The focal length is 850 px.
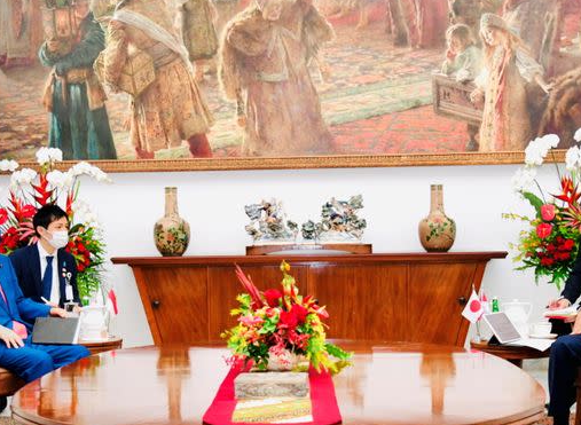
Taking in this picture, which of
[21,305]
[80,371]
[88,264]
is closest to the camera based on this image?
[80,371]

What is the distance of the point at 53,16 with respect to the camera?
7.66 m

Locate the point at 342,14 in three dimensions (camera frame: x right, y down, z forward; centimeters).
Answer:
(45, -175, 746)

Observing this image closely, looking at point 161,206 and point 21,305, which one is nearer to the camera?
point 21,305

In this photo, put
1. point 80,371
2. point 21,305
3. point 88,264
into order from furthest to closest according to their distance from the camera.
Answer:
point 88,264
point 21,305
point 80,371

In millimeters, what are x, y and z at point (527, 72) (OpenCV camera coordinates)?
(2062, -1215, 7317)

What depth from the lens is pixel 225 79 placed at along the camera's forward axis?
24.8 ft

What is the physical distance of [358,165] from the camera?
743cm

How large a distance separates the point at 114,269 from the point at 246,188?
140 cm

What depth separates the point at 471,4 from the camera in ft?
24.1

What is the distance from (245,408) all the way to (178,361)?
52.9 inches

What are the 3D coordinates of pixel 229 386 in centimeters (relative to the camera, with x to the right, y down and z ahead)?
(-24, 69, 340)

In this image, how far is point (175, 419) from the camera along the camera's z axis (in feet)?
9.48

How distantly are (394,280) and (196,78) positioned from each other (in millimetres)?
2505

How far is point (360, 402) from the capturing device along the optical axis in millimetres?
3108

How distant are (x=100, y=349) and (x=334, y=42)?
3.39 meters

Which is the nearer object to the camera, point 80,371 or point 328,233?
point 80,371

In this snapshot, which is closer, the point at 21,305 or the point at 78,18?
the point at 21,305

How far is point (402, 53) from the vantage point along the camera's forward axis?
7.41 metres

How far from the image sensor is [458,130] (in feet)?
24.2

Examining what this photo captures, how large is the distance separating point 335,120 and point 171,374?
13.2 feet

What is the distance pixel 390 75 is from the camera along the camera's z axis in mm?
7419

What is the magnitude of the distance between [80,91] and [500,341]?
440 cm
